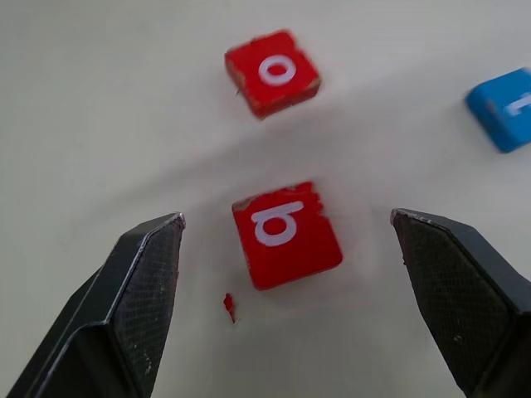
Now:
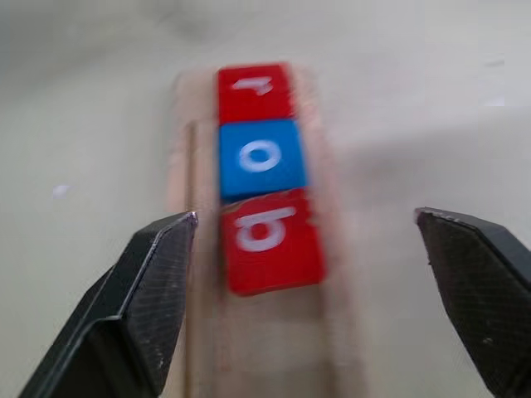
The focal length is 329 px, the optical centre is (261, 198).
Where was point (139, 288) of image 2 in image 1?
on the gripper
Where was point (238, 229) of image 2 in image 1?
moved
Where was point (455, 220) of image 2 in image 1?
on the gripper
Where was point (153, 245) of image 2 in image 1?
on the gripper
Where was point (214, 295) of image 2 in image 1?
moved
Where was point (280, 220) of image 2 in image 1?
moved
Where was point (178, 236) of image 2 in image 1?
on the gripper
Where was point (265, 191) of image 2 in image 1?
moved
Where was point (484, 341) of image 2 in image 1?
on the gripper
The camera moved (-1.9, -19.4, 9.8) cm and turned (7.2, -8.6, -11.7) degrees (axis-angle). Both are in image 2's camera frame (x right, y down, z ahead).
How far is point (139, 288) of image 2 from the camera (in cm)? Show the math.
In image 1: it moves with the camera, so can't triangulate
Depth by eye: about 6.1 cm
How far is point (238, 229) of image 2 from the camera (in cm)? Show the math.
In image 1: it moved, so can't triangulate
Depth by eye: about 11.1 cm
